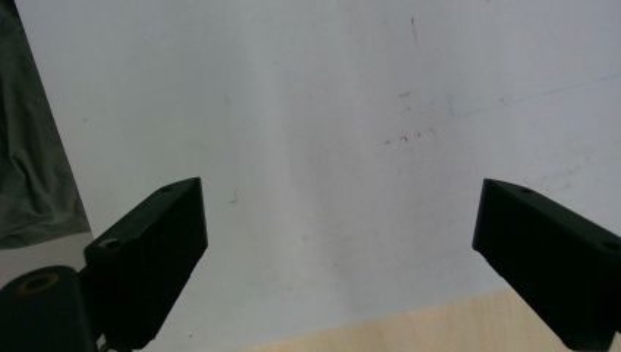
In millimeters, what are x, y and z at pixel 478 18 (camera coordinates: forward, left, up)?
(193, -103, 97)

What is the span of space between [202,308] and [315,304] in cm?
7.7

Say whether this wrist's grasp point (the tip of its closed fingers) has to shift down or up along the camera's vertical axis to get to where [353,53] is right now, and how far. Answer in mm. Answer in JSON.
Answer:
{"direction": "up", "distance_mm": 85}

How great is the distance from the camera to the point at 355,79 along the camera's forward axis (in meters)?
0.199

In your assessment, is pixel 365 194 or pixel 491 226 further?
pixel 365 194

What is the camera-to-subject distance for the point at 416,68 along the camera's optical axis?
0.647ft

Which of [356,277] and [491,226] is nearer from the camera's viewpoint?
[491,226]

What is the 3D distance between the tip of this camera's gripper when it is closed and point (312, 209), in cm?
9.7

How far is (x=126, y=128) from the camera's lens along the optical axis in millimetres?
205

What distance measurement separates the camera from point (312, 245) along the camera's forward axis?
21.1 cm

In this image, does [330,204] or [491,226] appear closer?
[491,226]

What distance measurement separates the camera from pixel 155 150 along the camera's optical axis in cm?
20.6

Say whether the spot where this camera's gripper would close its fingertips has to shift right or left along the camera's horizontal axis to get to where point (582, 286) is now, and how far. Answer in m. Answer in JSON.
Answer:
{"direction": "right", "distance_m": 0.048}

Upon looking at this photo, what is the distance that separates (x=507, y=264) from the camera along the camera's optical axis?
8.8 centimetres

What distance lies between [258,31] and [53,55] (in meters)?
0.132

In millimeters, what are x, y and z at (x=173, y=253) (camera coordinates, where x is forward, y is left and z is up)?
(80, 34, -19)

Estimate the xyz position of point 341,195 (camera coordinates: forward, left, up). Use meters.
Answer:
(0.207, -0.021, -0.012)

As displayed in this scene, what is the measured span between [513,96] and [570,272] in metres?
0.165

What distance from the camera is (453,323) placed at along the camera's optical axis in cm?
22.1

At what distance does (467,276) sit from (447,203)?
0.053 meters

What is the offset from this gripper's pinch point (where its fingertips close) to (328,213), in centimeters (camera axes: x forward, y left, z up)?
(9.6, -0.4, -1.6)

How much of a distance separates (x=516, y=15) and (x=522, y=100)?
5.1 cm

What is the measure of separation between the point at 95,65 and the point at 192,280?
15.3 cm

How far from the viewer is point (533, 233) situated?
0.255 ft

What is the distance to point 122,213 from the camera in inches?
8.29
